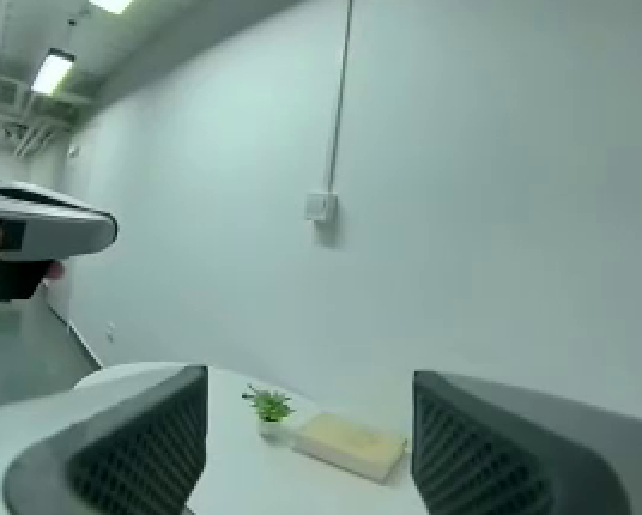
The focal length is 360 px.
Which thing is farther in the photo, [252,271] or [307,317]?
[252,271]

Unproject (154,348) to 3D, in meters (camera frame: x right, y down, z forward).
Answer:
(-0.852, 0.494, 1.790)

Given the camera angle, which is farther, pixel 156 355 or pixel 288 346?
pixel 156 355

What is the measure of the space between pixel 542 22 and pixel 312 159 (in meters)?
0.77

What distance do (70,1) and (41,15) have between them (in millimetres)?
394

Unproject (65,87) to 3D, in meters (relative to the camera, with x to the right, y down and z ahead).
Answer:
(-2.712, -1.701, 3.023)

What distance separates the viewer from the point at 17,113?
337.4cm

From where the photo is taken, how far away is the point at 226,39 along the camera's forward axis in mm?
1563

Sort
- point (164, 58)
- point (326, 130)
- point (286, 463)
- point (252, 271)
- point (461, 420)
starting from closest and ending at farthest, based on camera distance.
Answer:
point (461, 420) → point (286, 463) → point (326, 130) → point (252, 271) → point (164, 58)

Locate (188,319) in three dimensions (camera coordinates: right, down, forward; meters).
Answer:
(-0.593, 0.293, 1.590)

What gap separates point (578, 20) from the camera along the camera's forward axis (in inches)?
24.70

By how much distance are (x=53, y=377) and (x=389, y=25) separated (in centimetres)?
308.3

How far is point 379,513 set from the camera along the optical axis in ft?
2.06

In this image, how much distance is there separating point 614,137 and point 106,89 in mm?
3796

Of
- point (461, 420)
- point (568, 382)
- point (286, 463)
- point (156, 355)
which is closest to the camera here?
point (461, 420)

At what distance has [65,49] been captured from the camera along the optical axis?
2370 mm

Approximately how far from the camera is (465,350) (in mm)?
823

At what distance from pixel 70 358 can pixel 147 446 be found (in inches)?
134.23

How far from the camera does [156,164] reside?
1935 millimetres

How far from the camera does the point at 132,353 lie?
198.0cm

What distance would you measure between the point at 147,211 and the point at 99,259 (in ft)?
2.92

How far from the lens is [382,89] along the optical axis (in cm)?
98.6

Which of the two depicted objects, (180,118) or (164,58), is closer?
(180,118)
